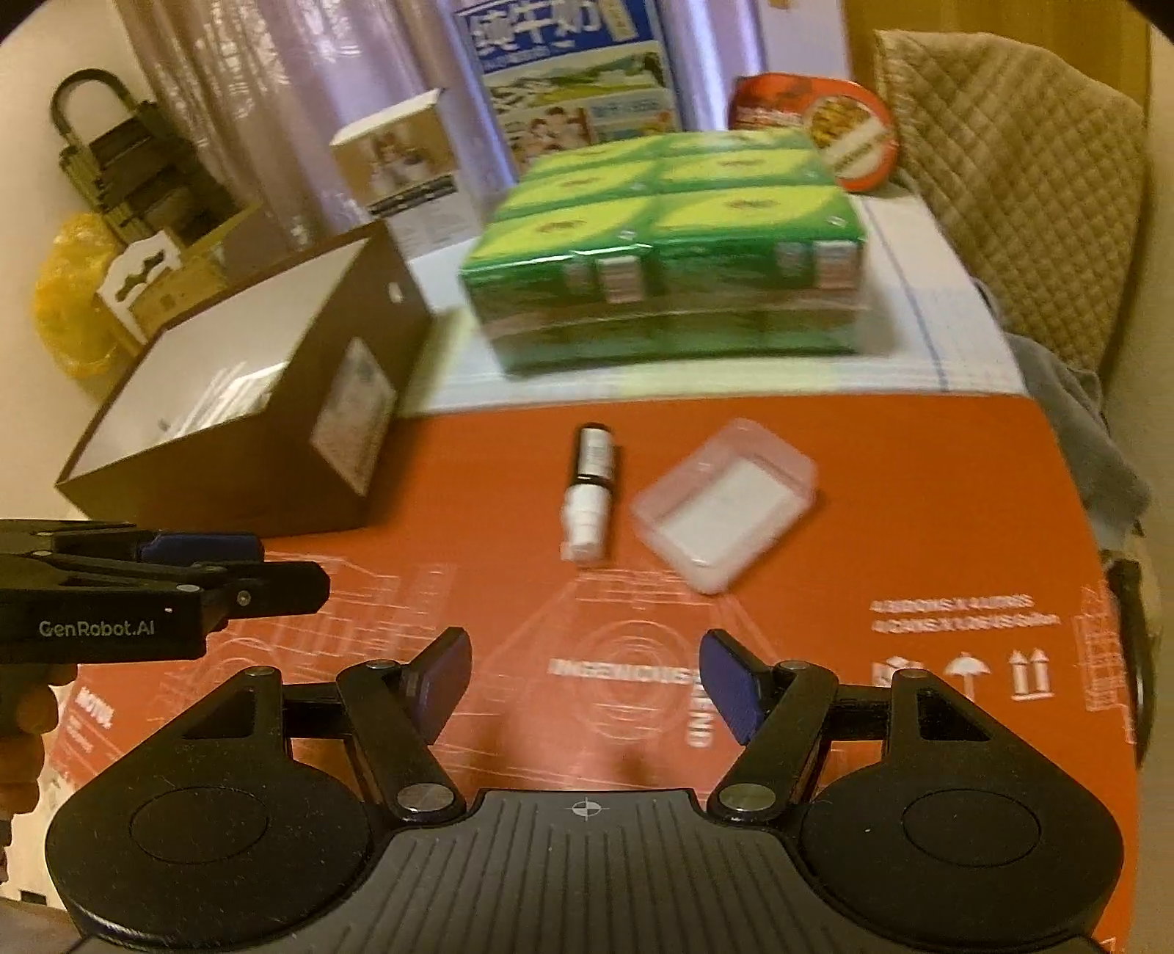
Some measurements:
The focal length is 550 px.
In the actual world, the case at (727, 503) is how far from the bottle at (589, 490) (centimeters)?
About 7.7 centimeters.
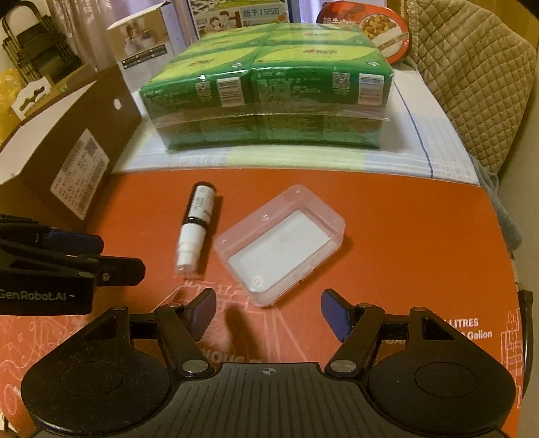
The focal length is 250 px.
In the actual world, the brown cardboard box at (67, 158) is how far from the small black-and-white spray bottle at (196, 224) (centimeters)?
About 19.3 centimeters.
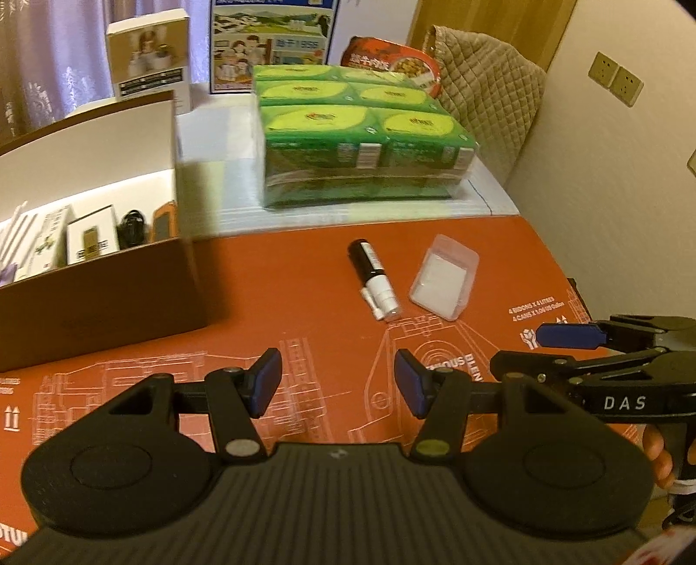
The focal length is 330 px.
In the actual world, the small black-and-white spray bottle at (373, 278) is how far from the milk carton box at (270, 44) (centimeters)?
About 47.6 centimeters.
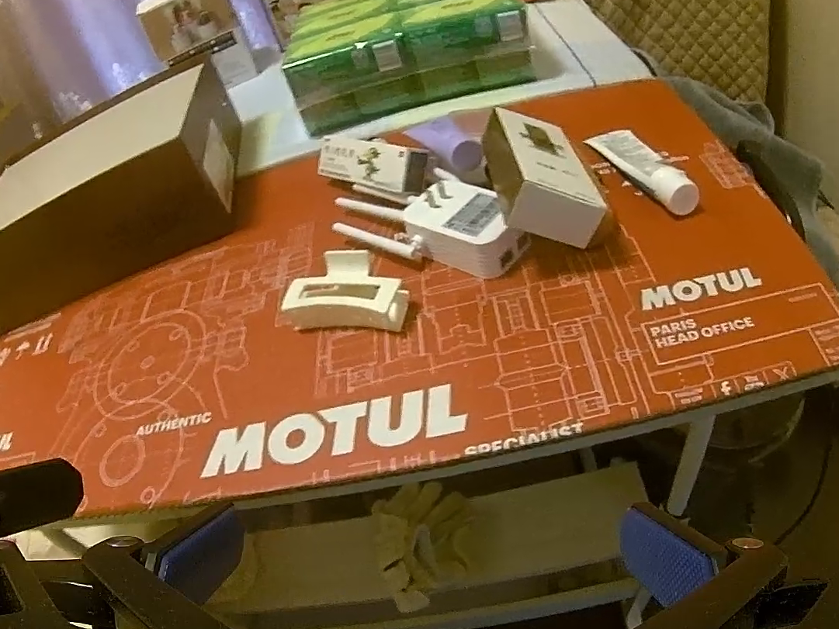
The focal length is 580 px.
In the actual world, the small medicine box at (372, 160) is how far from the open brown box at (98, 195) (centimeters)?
About 26.2 centimeters.
